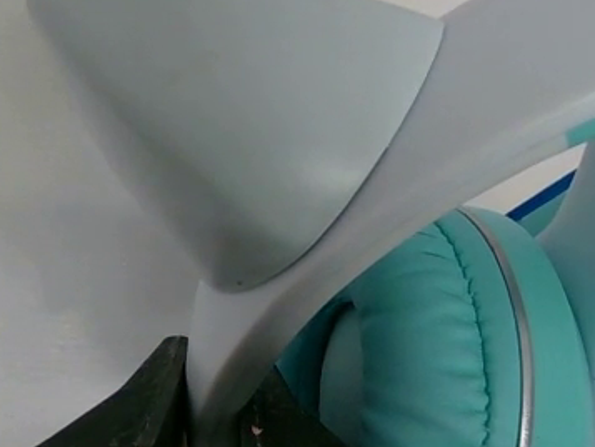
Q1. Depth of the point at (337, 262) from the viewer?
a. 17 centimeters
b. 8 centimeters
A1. b.

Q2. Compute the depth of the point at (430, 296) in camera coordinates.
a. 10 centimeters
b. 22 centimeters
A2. a.

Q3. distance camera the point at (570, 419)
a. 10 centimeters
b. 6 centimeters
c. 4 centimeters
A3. a.

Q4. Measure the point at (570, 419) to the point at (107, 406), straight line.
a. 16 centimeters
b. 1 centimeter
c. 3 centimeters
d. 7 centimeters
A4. d.

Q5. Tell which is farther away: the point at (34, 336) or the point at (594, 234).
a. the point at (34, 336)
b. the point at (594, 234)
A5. a.

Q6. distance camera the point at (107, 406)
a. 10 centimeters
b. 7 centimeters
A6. a.

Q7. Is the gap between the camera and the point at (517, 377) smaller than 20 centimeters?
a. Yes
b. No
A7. a.

